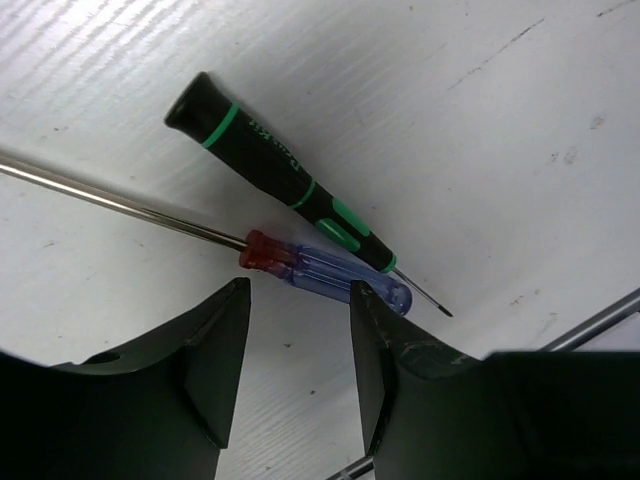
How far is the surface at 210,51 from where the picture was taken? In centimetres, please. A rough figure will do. roughly 12 cm
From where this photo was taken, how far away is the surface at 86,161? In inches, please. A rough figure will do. roughly 5 in
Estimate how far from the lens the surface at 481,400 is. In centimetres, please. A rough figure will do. roughly 4 cm
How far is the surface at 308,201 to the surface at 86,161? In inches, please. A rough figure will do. roughly 3 in
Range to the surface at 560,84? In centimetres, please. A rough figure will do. roughly 14 cm
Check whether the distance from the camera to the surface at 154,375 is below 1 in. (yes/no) no
